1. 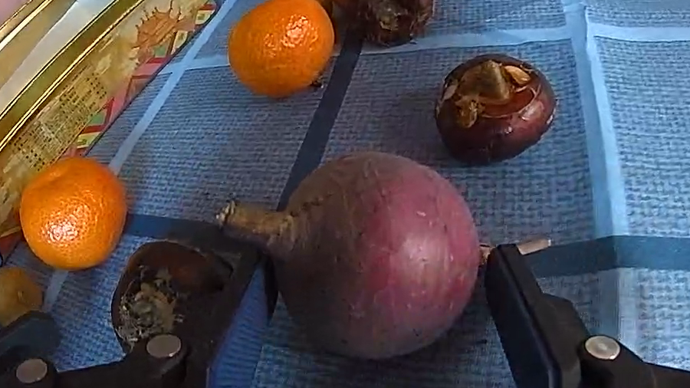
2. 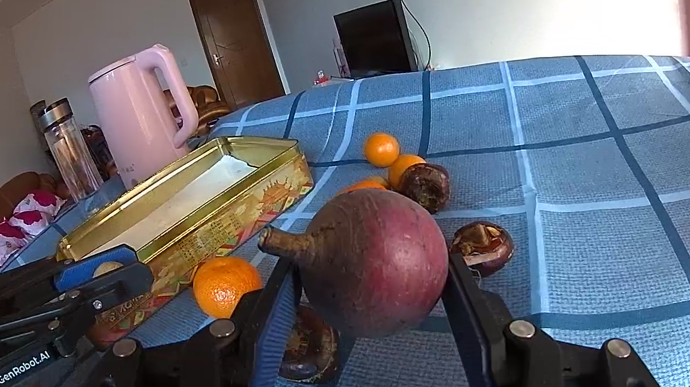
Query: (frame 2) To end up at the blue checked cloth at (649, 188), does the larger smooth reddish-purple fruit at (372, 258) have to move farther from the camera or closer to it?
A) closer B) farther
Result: B) farther
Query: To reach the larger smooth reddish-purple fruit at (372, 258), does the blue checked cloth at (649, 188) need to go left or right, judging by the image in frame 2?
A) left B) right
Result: A) left
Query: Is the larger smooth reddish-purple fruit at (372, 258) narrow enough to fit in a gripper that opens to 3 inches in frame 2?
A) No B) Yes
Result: B) Yes
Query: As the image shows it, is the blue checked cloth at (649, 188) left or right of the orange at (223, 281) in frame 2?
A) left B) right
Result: B) right
